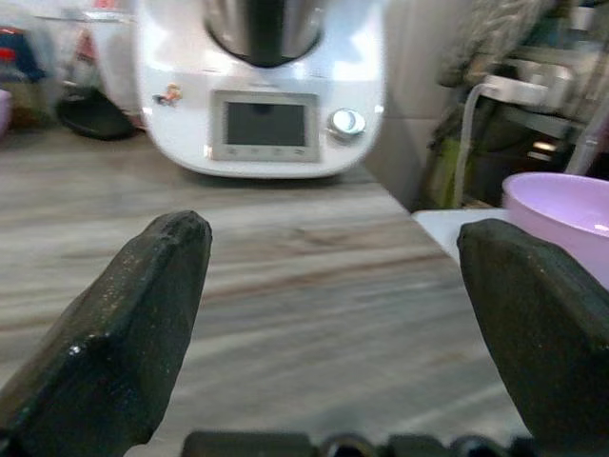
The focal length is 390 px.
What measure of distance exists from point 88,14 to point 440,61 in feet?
1.840

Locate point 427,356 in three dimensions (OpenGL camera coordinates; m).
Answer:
(0.074, -0.081, -0.230)

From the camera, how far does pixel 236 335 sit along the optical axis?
23.3cm

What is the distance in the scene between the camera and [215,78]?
44.5 centimetres

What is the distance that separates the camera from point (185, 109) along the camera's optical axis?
16.89 inches

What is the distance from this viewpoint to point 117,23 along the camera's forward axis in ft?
1.851

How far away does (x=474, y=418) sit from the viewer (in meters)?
0.194

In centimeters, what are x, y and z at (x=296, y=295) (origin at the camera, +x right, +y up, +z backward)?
(-0.6, -5.3, -27.2)

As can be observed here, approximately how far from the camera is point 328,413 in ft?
0.624

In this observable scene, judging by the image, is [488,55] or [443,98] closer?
[488,55]

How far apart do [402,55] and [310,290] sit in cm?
63.5

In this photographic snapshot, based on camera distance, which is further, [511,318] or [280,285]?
[280,285]

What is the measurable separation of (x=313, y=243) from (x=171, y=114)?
22.4 centimetres

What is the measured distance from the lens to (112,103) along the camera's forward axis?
57.4 cm

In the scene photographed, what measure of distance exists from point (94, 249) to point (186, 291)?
26.4cm

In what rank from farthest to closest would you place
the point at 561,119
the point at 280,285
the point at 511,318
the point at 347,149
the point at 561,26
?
the point at 561,26 → the point at 561,119 → the point at 347,149 → the point at 280,285 → the point at 511,318

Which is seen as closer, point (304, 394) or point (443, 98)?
point (304, 394)

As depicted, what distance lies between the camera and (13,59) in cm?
55.1

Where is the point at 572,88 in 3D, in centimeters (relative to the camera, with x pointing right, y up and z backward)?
(35.3, 17.6, -50.6)

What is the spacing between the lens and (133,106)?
1.992 feet

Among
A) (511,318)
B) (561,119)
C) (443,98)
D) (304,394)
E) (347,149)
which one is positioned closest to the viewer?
(511,318)

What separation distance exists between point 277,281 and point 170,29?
0.353 meters

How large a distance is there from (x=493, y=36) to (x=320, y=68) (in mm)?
285
